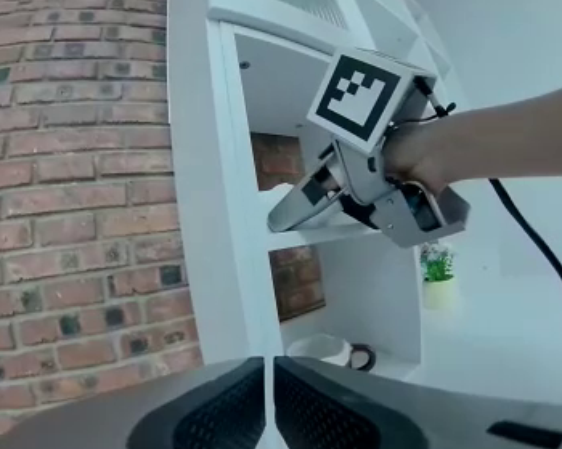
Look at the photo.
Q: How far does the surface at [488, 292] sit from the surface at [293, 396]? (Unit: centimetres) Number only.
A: 84.4
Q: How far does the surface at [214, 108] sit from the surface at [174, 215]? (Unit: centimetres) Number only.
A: 30.8
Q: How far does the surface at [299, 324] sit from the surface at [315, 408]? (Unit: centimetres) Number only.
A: 45.6
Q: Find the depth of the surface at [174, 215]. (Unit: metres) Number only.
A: 0.461
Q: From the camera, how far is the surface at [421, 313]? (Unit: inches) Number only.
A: 13.5
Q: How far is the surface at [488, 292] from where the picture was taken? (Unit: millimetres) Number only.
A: 613
